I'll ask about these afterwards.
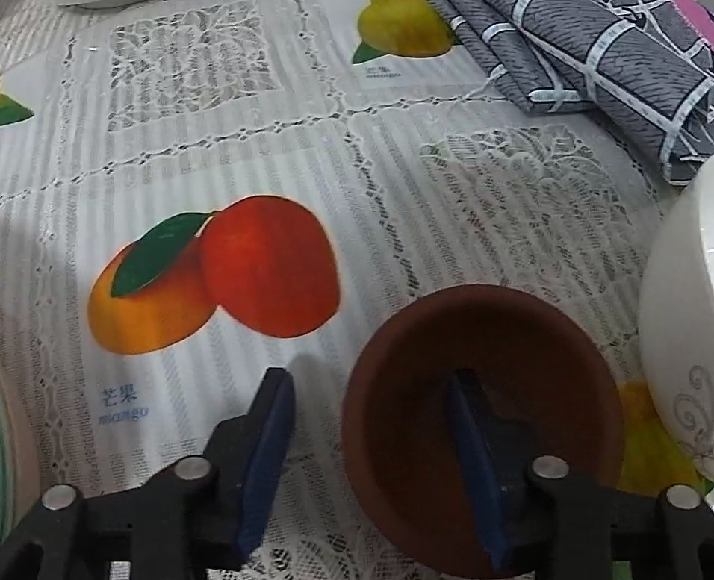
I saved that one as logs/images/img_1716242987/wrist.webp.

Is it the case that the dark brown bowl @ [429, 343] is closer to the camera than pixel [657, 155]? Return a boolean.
true
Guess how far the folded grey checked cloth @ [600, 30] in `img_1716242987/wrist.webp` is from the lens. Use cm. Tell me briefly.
Maybe 14.1 cm.
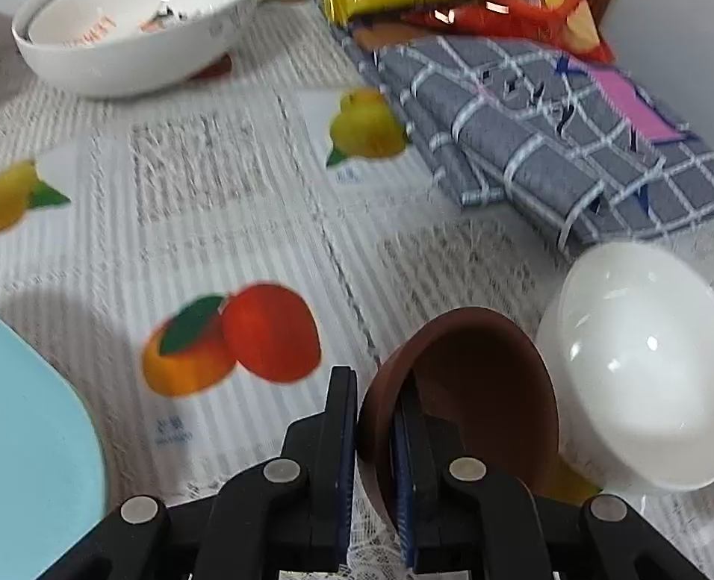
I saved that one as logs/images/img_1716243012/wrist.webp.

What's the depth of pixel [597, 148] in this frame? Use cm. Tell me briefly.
Roughly 28.3 cm.
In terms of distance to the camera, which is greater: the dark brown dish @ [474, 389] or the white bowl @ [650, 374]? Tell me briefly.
Looks like the white bowl.
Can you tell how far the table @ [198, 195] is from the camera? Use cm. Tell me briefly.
Looks like 24.5 cm.
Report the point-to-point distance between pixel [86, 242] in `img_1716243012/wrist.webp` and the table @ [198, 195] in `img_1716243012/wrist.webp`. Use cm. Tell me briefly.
Around 7.0 cm.
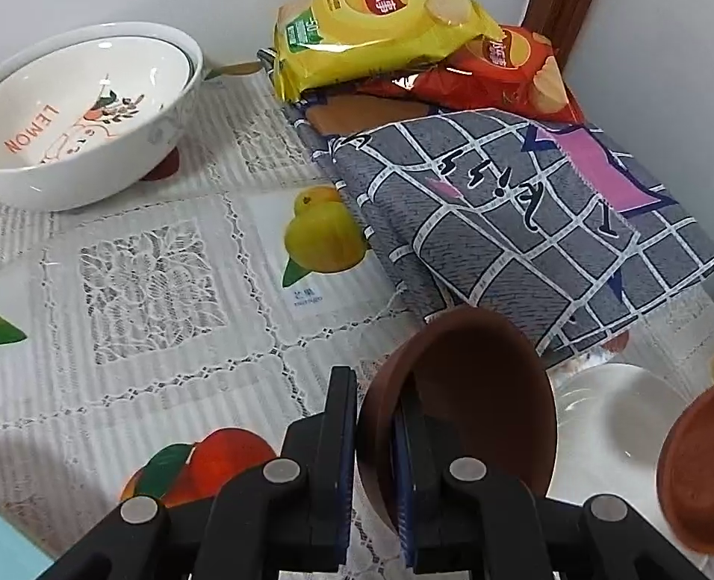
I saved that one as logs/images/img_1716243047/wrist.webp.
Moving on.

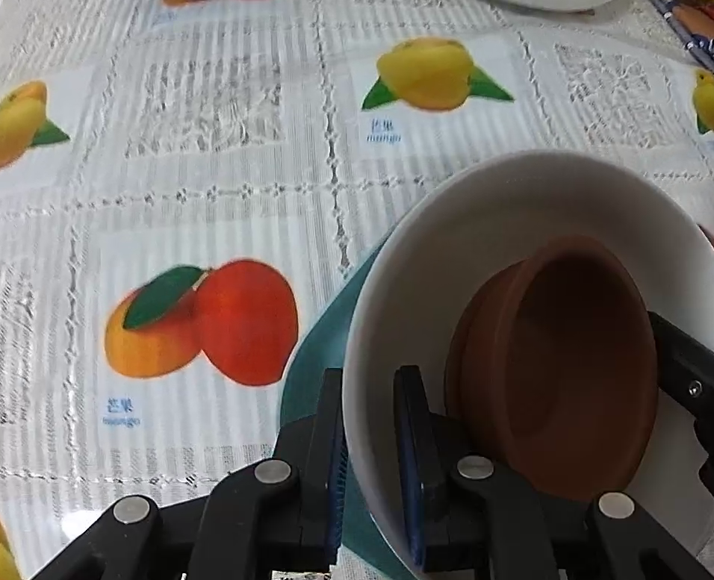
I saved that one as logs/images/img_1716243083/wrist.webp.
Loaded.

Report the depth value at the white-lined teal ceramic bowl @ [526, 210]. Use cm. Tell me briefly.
Around 12.1 cm.
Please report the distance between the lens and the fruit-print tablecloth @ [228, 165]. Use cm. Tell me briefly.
That's 20.1 cm.
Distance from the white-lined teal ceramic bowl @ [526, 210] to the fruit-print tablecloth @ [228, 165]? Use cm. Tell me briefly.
The distance is about 13.8 cm.
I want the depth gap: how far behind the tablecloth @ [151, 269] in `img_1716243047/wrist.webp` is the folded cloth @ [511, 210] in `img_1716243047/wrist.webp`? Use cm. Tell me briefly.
The folded cloth @ [511, 210] in `img_1716243047/wrist.webp` is 3.8 cm farther back.
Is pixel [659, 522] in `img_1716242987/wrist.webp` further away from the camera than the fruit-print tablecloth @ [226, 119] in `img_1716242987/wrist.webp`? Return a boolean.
false
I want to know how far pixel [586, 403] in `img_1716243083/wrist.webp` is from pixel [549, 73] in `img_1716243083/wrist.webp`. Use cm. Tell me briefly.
It's about 20.6 cm.
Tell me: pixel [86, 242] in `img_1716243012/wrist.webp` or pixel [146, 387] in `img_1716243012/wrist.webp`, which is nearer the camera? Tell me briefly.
Going with pixel [146, 387] in `img_1716243012/wrist.webp`.
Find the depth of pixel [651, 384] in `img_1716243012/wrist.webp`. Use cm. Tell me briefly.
That's 20.8 cm.
